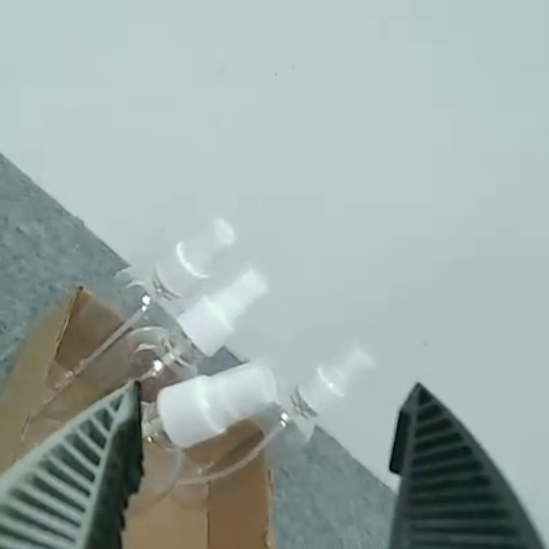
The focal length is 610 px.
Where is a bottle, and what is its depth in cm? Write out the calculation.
Pixel: (193, 410)
Opposite edges: (160, 393), (202, 441)
Apparent size = sqrt((202 - 160)^2 + (441 - 393)^2) = 64 px
Physical size: about 2.2 cm
Depth = focal length * physical size / apparent size = 610 * 2.2 / 64 = 21.0 cm
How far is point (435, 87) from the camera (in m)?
0.43
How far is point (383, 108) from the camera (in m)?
0.43
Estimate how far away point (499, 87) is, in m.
0.42
